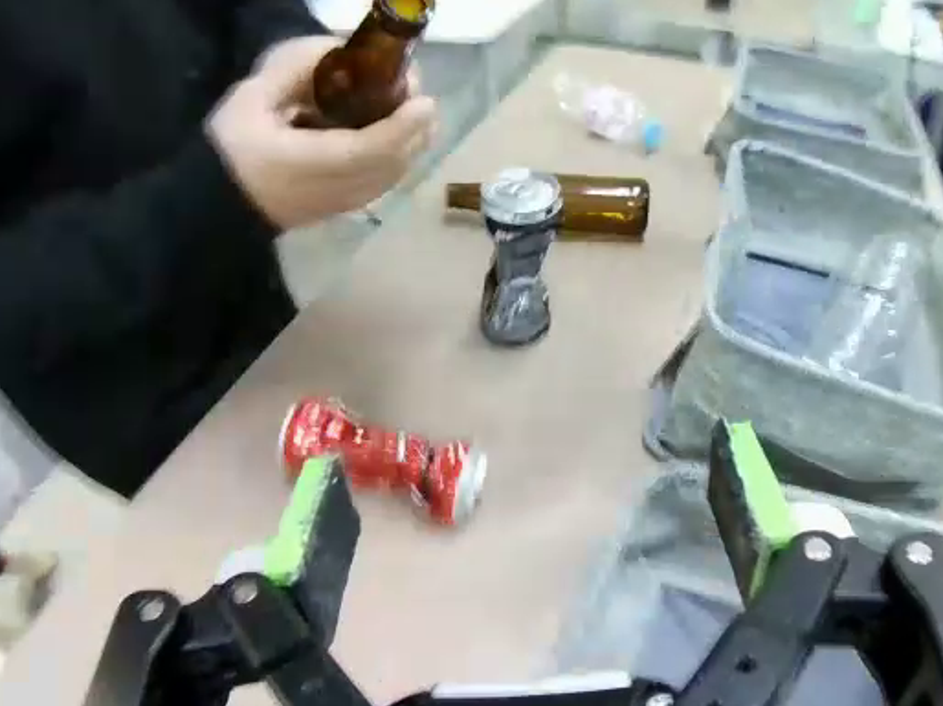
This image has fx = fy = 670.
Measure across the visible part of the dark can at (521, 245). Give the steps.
Actual span ≈ 13.1 cm
Edges: (521, 169), (521, 343)
Apparent span = 343 − 169 = 174 px
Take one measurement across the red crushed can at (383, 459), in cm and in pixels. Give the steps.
Actual span ≈ 12.6 cm
Edges: (283, 429), (480, 489)
Apparent span = √((480 − 283)² + (489 − 429)²) = 206 px
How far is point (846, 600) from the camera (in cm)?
8.8
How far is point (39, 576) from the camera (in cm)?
111.5
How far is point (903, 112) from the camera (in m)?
0.689
